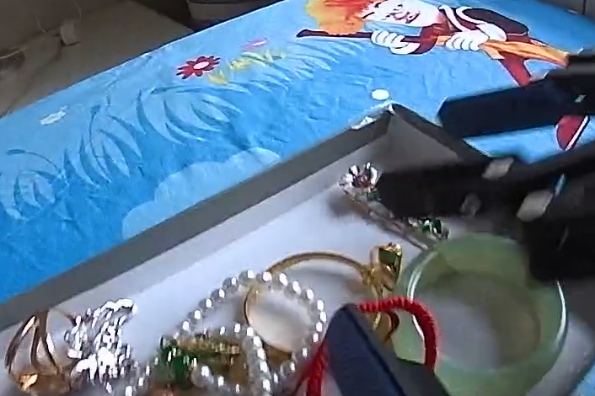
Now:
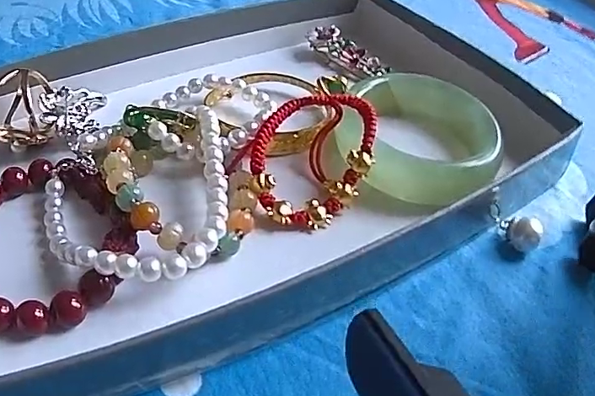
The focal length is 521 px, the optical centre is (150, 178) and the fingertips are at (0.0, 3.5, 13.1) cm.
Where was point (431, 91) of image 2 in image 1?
[486, 251]
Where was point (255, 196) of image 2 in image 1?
out of view
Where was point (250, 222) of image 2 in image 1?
out of view
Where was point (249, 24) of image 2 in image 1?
[276, 183]
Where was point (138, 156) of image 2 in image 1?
out of view
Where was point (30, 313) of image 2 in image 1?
out of view
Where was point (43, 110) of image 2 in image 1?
[70, 357]
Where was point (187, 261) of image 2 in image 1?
out of view
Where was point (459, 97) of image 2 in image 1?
[517, 255]
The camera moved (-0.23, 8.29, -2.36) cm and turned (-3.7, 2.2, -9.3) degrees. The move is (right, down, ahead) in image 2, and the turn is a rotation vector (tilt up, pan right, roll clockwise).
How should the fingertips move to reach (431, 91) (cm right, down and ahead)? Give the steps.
Same point in image 1: (486, 251)
Lens distortion: too large to triangulate
Depth ≈ 22.1 cm
Right of the camera ≈ 13.4 cm
Down from the camera ≈ -4.2 cm
Offset = (right, down, depth) - fingertips = (13.4, -4.2, 22.1) - (0.0, 3.5, 13.1) = (13.4, -7.7, 9.0) cm
Between the fingers? no
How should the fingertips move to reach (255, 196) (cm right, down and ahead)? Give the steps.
Same point in image 1: out of view, so can't triangulate
Depth ≈ 19.1 cm
Right of the camera = (x - centre x) × depth / focal length = (255 - 150) × 19.1 / 521 = 3.8 cm
Down from the camera = (y - centre y) × depth / focal length = (196 - 178) × 19.1 / 521 = 0.7 cm
Offset = (right, down, depth) - fingertips = (3.8, 0.7, 19.1) - (0.0, 3.5, 13.1) = (3.8, -2.8, 6.0) cm
Between the fingers? no
